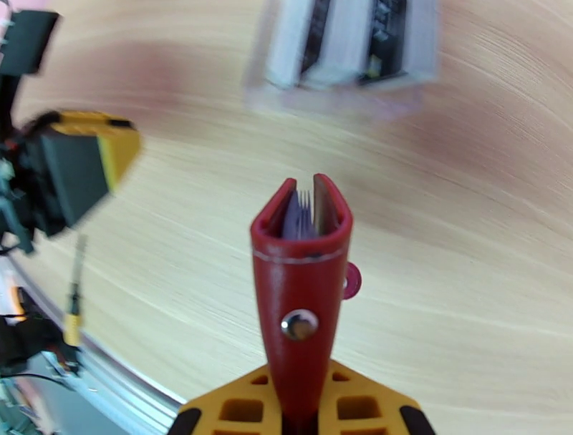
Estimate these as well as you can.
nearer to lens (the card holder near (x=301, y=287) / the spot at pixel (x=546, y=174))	the card holder near (x=301, y=287)
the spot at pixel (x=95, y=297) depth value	27.7 centimeters
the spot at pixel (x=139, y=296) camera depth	25.9 centimeters
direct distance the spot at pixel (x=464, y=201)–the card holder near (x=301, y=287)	18.2 centimeters
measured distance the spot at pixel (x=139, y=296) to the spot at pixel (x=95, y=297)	7.9 centimeters
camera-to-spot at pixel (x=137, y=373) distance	27.9 centimeters
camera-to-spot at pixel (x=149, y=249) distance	24.8 centimeters
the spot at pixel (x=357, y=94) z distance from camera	19.3 centimeters
